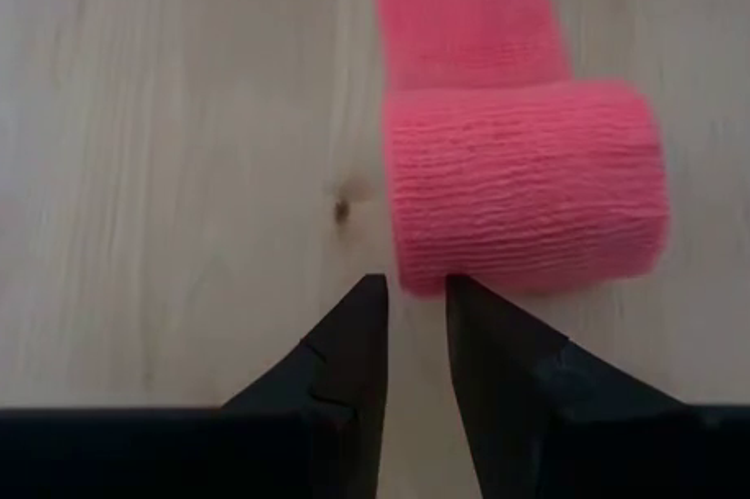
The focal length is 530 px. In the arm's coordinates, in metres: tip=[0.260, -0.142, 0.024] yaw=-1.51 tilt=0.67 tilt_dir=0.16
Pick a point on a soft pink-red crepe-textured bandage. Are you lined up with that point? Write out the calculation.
Soft pink-red crepe-textured bandage: at (526, 188)
Spot straight below the gripper: (416, 319)
Offset right in the image ≈ 0.021 m
Offset up in the image ≈ 0.021 m
Image right, in the arm's axes = (cos(yaw), sin(yaw)) = (cos(-1.51), sin(-1.51)) = (0.061, -0.998)
Image up, in the arm's axes = (-sin(yaw), cos(yaw)) = (0.998, 0.061)
Move = offset right × image right + offset up × image up = 0.021 × (0.061, -0.998) + 0.021 × (0.998, 0.061) = (0.022, -0.020) m
Target = tip + move = (0.260, -0.142) + (0.022, -0.020) = (0.282, -0.162) m
Distance to move = √(0.022² + (-0.020)²) = 0.030 m
Lined up (within 0.02 m)? 0.030 ≥ 0.02, so no
